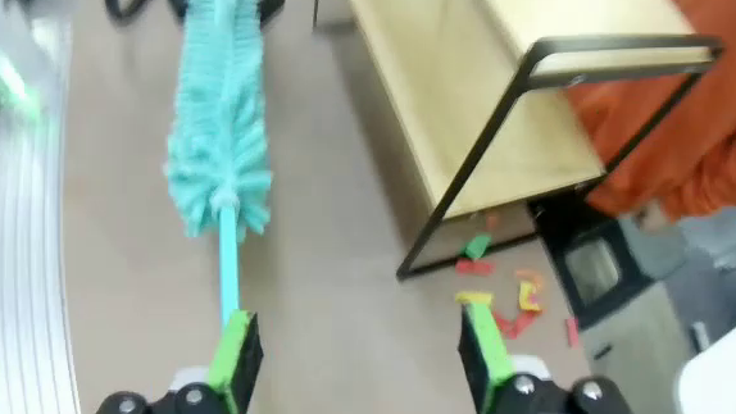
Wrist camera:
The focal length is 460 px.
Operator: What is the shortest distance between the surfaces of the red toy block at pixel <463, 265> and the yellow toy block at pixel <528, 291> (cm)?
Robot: 3.8
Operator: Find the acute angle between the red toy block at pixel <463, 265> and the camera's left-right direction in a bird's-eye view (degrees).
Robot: 3
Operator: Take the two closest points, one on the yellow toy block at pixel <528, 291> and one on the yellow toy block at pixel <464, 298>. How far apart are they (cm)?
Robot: 3.3
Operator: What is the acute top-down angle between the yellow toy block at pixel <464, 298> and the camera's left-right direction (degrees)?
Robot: 1
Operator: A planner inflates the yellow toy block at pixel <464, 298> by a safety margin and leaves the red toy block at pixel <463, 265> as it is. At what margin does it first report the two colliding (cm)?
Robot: 2.3
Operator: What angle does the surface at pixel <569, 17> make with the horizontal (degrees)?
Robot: 1
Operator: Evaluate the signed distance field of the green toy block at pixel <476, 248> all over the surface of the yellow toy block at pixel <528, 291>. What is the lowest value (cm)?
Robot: 6.1
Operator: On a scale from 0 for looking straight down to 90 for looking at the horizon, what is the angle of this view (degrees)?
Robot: 26
